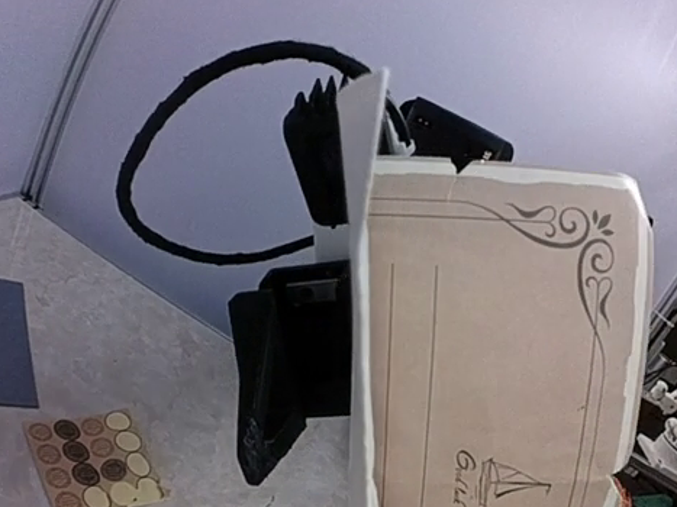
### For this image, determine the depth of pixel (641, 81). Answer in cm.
62.3 cm.

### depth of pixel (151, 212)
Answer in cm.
80.5 cm.

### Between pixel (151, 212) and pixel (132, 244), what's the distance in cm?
7.0 cm.

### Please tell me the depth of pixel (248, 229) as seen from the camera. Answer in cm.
77.8 cm.

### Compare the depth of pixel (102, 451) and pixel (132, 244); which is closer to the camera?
Pixel (102, 451).

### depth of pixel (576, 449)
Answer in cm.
11.9 cm.

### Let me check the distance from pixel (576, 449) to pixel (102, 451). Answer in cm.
44.6 cm.

